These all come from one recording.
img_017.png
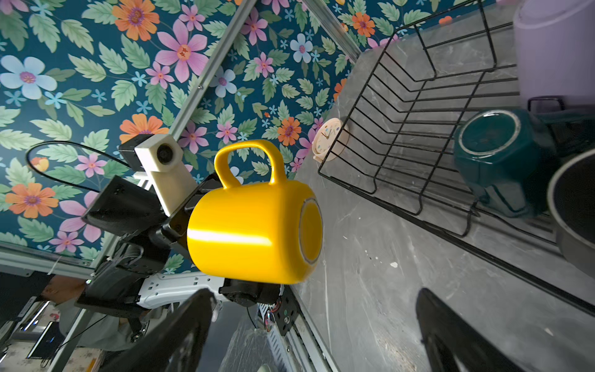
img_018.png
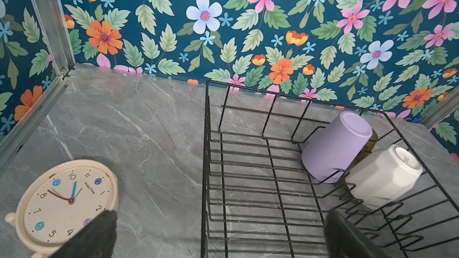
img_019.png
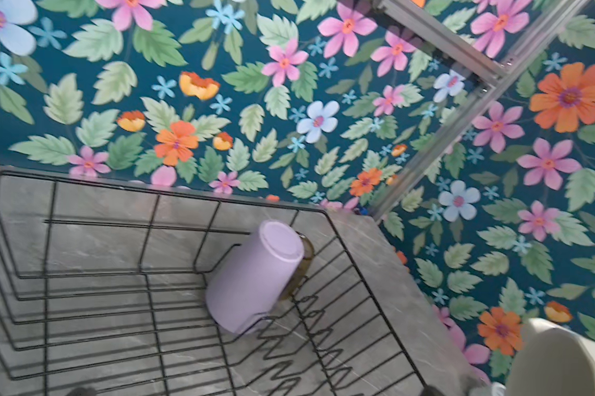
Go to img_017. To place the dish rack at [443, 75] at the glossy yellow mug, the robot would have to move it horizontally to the left in the image.
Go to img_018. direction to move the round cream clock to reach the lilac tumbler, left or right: right
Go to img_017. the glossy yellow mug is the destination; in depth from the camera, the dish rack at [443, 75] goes closer
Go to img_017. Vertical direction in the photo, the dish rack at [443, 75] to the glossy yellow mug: down.
